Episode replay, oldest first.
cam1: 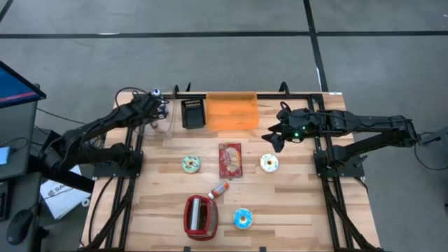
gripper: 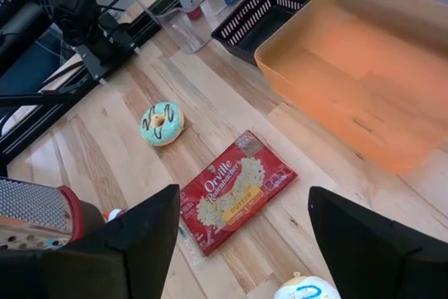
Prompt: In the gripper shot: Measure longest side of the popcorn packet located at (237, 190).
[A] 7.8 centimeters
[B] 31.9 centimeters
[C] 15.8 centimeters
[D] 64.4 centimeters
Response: [C] 15.8 centimeters

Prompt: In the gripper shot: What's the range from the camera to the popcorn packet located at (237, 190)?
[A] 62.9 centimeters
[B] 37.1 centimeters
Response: [B] 37.1 centimeters

